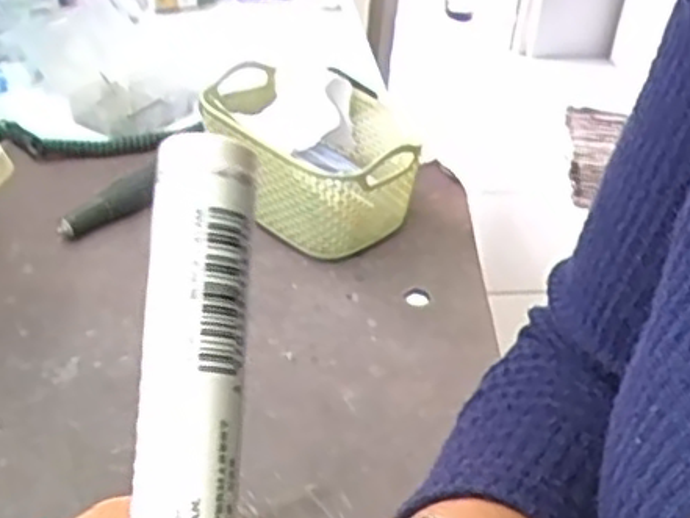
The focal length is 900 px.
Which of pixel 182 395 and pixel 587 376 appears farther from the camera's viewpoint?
pixel 587 376

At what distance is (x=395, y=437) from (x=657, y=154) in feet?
1.06

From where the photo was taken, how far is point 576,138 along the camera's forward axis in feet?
8.14

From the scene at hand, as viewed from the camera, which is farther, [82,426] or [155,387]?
[82,426]

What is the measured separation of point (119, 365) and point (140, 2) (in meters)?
0.59

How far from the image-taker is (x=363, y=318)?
628mm

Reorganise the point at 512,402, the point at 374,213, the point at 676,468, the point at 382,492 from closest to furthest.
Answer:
the point at 676,468
the point at 512,402
the point at 382,492
the point at 374,213

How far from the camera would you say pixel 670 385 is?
192 mm

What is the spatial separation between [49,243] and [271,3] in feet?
1.72

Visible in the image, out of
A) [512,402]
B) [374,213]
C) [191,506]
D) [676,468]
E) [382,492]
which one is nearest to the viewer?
[191,506]

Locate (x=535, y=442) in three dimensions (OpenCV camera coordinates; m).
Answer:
(0.056, 0.054, 0.263)

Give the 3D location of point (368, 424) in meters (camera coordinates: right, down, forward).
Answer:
(0.014, 0.101, 0.546)

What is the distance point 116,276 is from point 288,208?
0.427ft

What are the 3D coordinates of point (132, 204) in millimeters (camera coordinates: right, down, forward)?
(-160, -41, 681)

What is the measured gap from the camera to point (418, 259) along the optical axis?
0.69 metres

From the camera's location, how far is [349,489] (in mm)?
502

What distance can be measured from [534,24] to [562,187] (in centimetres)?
54.4

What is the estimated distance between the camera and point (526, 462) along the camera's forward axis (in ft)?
0.82

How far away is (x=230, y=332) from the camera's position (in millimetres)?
137

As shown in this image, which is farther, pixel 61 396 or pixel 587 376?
pixel 61 396

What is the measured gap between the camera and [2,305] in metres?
0.59

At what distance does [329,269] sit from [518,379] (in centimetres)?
37.6

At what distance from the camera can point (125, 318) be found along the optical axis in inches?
23.92
